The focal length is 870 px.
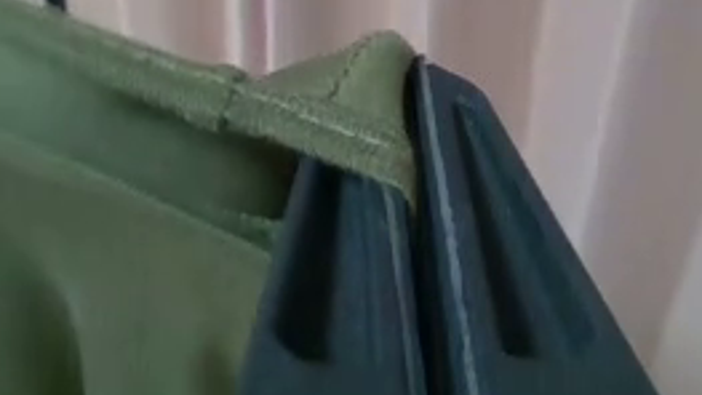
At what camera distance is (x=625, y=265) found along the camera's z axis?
2.964 feet

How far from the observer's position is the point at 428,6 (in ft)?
2.670

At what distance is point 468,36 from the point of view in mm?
799

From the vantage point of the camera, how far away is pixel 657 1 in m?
0.713

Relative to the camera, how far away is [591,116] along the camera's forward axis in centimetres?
82.4

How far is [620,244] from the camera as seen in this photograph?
0.889 meters

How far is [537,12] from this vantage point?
2.497 feet

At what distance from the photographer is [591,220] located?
891mm
